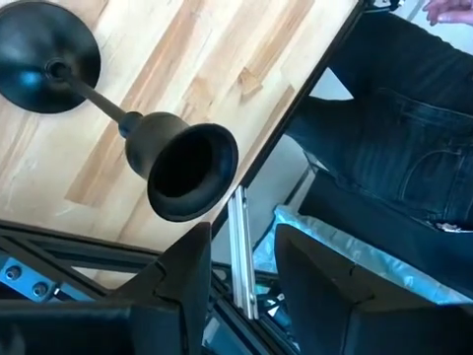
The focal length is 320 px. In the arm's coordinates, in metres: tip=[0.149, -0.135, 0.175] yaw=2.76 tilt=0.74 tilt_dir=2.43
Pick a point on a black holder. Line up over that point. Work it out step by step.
Black holder: pixel (40, 57)
Where the gripper would land: (68, 107)
Offset right in the image ≈ -0.010 m
Offset up in the image ≈ 0.035 m
Image right, in the arm's axes = (cos(yaw), sin(yaw)) = (cos(2.76), sin(2.76)) = (-0.928, 0.372)
Image up, in the arm's axes = (-sin(yaw), cos(yaw)) = (-0.372, -0.928)
Move = offset right × image right + offset up × image up = -0.010 × (-0.928, 0.372) + 0.035 × (-0.372, -0.928) = (-0.004, -0.036) m
New position = tip + move = (0.149, -0.135) + (-0.004, -0.036) = (0.145, -0.171) m
Length of the move = √((-0.004)² + (-0.036)²) = 0.036 m
Lined up already (within 0.02 m)? 0.036 ≥ 0.02, so no
